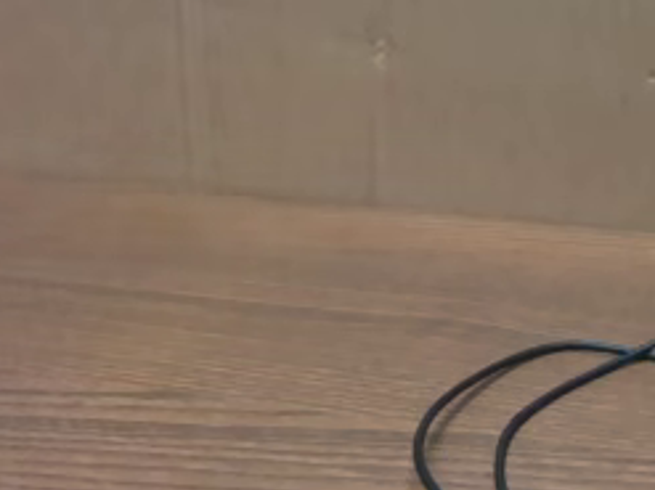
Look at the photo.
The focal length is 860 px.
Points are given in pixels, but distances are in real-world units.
distance from the point at (x=441, y=112) to the point at (x=290, y=1):
12.9 cm.
farther from lens, the point at (x=536, y=435) or the point at (x=621, y=99):
The point at (x=621, y=99).
the point at (x=441, y=112) depth (from camera):
60.5 cm.
the point at (x=290, y=1) depth from viewpoint:
60.9 cm.
the point at (x=338, y=475) distance from lens:
38.3 cm.
camera-to-point at (x=587, y=268) distance:
54.4 cm.
the point at (x=597, y=358) camera distance:
44.9 cm.
